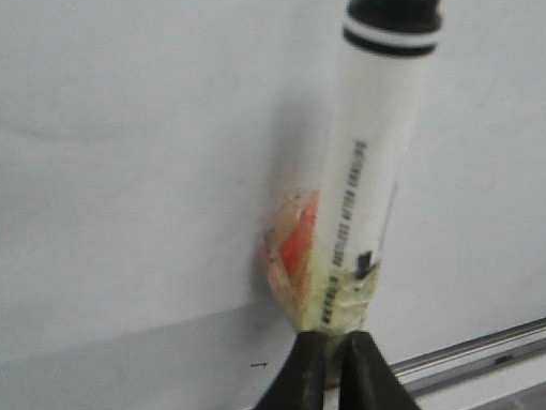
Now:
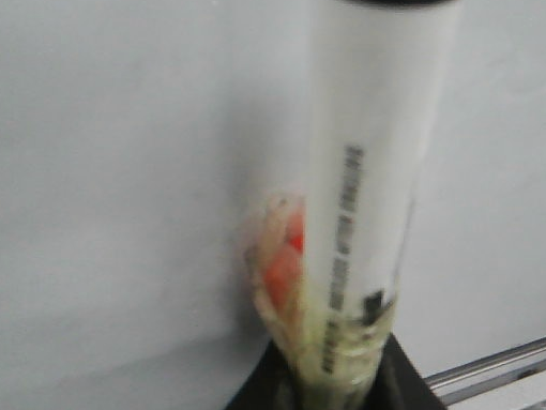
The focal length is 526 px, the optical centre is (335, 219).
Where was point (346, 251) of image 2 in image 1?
[348, 217]
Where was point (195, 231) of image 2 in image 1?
[234, 213]
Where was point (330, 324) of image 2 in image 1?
[331, 278]
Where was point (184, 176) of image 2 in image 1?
[230, 169]
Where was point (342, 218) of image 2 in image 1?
[347, 192]
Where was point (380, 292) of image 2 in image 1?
[369, 253]
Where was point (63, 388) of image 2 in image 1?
[122, 340]
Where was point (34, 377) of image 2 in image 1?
[103, 328]
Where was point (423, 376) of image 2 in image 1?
[411, 355]
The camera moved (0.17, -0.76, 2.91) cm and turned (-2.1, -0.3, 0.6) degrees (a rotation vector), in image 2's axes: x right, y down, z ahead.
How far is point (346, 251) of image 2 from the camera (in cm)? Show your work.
Same point in image 1: (348, 217)
Lens distortion: small
Without the rotation = (348, 217) rotated by (2.1, 0.3, -0.6) degrees = (351, 198)
Parallax in y = 198 − 251 = -53 px
Pixels from centre = 198 − 219 = -21 px
Depth = (focal length × move down − pixels from centre × move ahead) / parallax = (526 × (-0.76) − (-21) × 2.91) / (-53) = (-399.76 − (-61.11)) / (-53) = -338.65 / (-53) = 6.4 cm
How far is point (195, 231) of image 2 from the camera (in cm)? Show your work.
Same point in image 1: (234, 213)
Lens distortion: small
Without the rotation = (234, 213) rotated by (2.1, 0.3, -0.6) degrees = (237, 195)
Parallax in x = 237 − 195 = 42 px
Pixels from centre = 237 − 335 = -98 px
Depth = (focal length × move right − pixels from centre × move ahead) / parallax = (526 × 0.17 − (-98) × 2.91) / 42 = (89.42 − (-285.18)) / 42 = 374.6 / 42 = 8.9 cm
